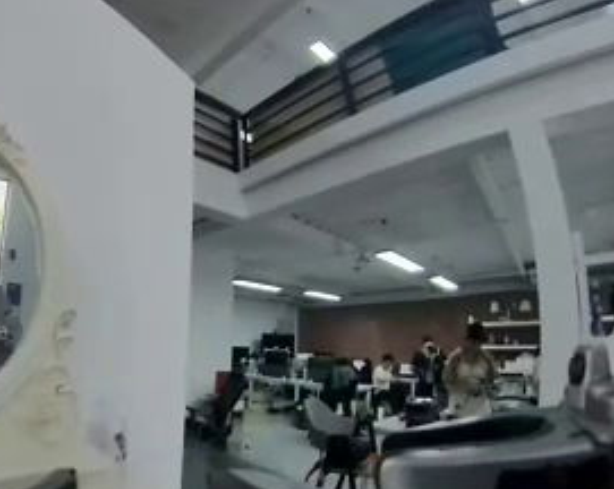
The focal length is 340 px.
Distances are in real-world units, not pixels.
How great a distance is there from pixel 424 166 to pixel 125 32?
2.224 meters

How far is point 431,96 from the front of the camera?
2481mm

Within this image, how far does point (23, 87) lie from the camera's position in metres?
0.583

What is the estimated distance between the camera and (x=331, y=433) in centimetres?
176.8

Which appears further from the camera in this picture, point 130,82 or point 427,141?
point 427,141

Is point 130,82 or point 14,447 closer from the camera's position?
point 14,447

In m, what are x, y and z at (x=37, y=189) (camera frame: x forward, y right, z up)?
(0.574, -0.547, 0.144)

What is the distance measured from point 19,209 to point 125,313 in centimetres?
34.9

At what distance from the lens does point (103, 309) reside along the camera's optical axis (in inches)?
26.02

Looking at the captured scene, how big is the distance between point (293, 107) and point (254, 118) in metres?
0.479

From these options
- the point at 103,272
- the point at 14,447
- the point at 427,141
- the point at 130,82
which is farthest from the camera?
the point at 427,141

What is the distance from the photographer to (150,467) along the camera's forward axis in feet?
2.224

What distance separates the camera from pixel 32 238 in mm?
551

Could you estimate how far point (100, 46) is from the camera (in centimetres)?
81.5

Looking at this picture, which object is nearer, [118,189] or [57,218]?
[57,218]

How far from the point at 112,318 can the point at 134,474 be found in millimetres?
400

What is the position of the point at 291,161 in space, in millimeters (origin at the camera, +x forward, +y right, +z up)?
(3055, -114, 706)

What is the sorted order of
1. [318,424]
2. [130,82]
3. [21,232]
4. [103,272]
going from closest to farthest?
[21,232]
[103,272]
[130,82]
[318,424]

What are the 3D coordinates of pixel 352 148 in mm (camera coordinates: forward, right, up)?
(2848, 369, 741)

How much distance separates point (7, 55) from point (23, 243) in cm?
47.5

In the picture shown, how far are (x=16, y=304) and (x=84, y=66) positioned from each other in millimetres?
667

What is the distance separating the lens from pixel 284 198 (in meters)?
3.143

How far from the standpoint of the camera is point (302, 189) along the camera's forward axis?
10.005 ft
